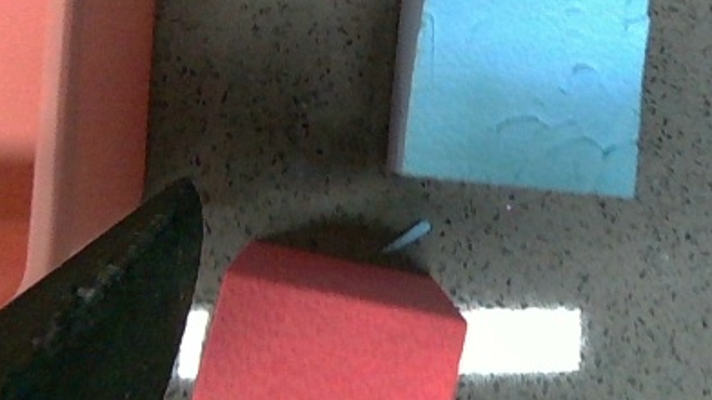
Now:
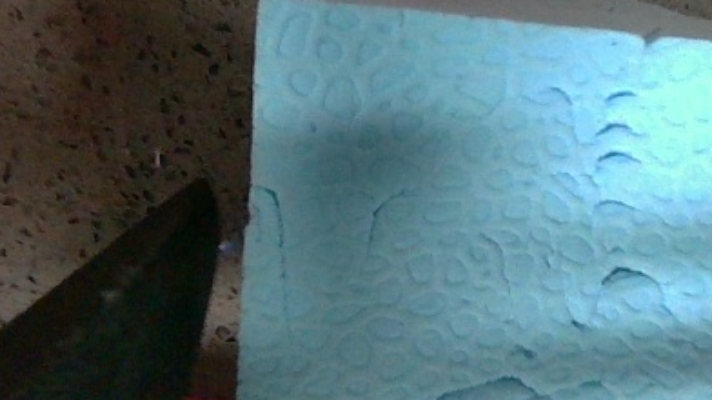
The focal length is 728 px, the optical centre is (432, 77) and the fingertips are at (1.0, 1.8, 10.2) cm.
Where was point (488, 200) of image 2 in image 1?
[521, 25]
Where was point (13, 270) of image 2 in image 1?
[218, 158]
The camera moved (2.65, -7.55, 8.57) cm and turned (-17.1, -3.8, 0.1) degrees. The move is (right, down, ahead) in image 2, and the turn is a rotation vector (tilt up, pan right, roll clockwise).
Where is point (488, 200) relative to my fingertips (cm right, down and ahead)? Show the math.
Match in image 1: (521, 25)
Lens distortion: small
Without the rotation = (521, 25) rotated by (17.1, 3.8, -0.1) degrees = (579, -207)
Parallax in y = -207 - 200 = -407 px
Pixels from centre = -207 - 77 = -284 px
Depth = (focal length * move down - pixels from centre * move ahead) / parallax = (728 * (-7.55) - (-284) * 8.57) / (-407) = (-5496.4 - (-2433.88)) / (-407) = -3062.52 / (-407) = 7.5 cm
Right of the camera = (x - centre x) * depth / focal length = (488 - 432) * 7.5 / 728 = 0.6 cm
Down from the camera = (y - centre y) * depth / focal length = (200 - 77) * 7.5 / 728 = 1.3 cm
Offset = (right, down, depth) - fingertips = (0.6, 1.3, 7.5) - (1.0, 1.8, 10.2) = (-0.4, -0.5, -2.7) cm
Between the fingers? no
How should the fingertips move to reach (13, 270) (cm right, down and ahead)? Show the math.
Match in image 1: (218, 158)
Lens distortion: small
Without the rotation = (218, 158) rotated by (17.1, 3.8, -0.1) degrees = (268, -60)
Parallax in y = -60 - 270 = -330 px
Pixels from centre = -60 - 77 = -137 px
Depth = (focal length * move down - pixels from centre * move ahead) / parallax = (728 * (-7.55) - (-137) * 8.57) / (-330) = (-5496.4 - (-1174.09)) / (-330) = -4322.31 / (-330) = 13.1 cm
Right of the camera = (x - centre x) * depth / focal length = (13 - 432) * 13.1 / 728 = -7.5 cm
Down from the camera = (y - centre y) * depth / focal length = (270 - 77) * 13.1 / 728 = 3.5 cm
Offset = (right, down, depth) - fingertips = (-7.5, 3.5, 13.1) - (1.0, 1.8, 10.2) = (-8.5, 1.7, 2.9) cm
Between the fingers? no
